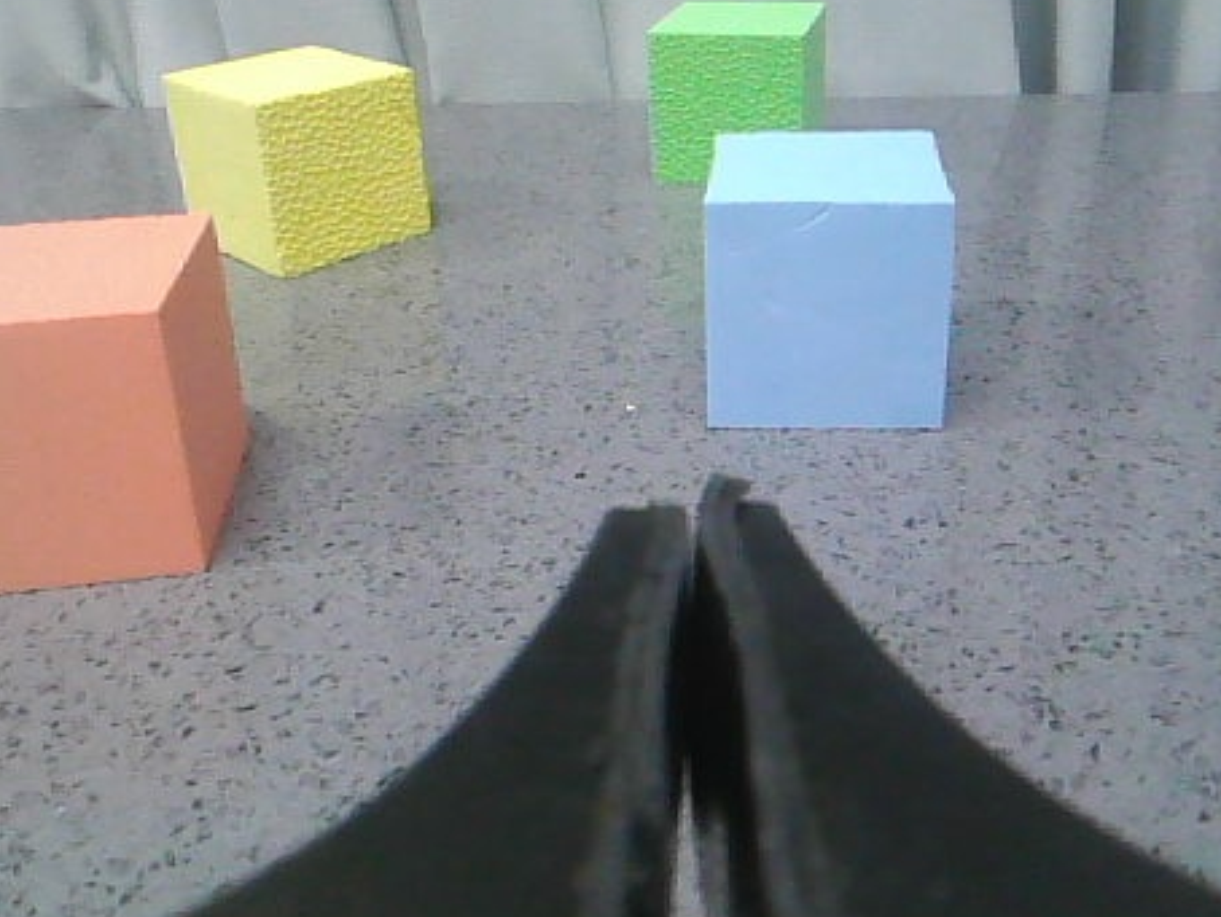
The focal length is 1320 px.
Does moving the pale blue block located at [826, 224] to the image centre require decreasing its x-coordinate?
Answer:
Yes
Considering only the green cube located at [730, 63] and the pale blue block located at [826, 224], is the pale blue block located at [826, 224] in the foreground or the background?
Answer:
The foreground
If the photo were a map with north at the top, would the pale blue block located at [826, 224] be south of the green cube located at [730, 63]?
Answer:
Yes
